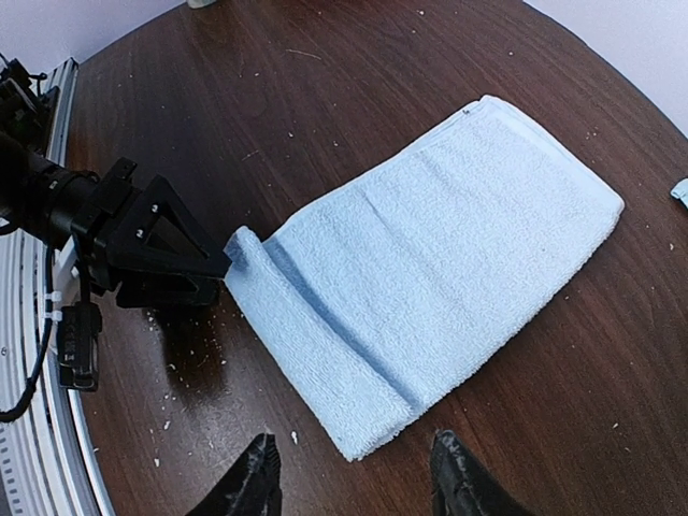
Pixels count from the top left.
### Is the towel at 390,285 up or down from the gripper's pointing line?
down

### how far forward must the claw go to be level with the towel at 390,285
about 15.9 centimetres

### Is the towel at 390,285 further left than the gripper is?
no

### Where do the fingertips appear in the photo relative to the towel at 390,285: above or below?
below

